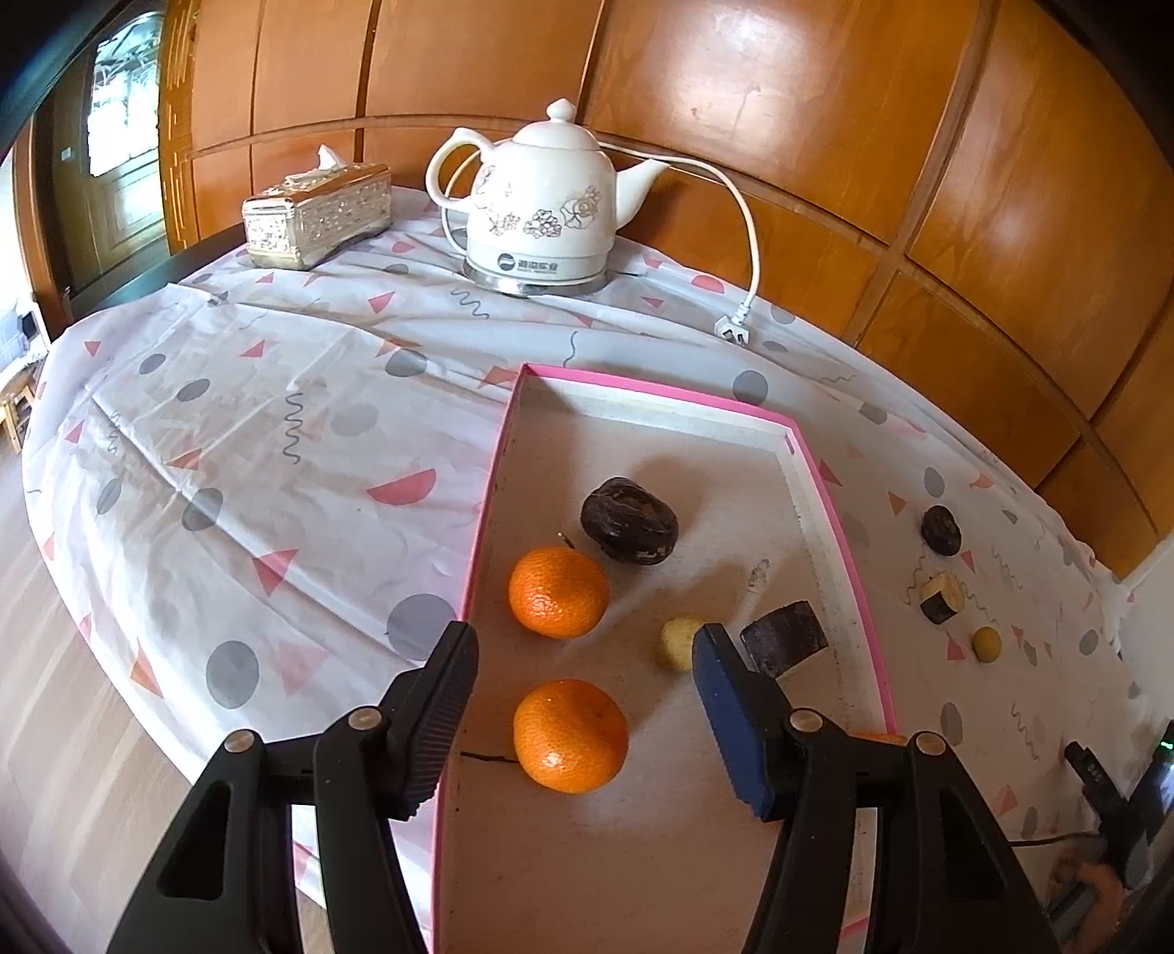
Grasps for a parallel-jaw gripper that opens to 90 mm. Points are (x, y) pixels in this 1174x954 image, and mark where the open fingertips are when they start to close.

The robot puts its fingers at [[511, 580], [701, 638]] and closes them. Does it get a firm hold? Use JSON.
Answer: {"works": false, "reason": "blocked"}

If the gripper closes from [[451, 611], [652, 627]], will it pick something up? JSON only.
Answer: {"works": true}

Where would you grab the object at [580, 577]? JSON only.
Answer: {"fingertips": [[489, 589], [619, 625]]}

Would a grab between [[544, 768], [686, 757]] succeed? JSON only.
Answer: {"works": false, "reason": "finger_hits_object"}

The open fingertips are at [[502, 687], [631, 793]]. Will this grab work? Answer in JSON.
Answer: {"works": true}

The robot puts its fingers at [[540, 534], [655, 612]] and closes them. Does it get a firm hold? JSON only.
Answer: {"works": false, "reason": "slips"}

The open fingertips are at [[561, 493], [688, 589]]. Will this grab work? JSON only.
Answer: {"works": true}

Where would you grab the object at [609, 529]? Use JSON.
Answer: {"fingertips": [[559, 510], [688, 565]]}

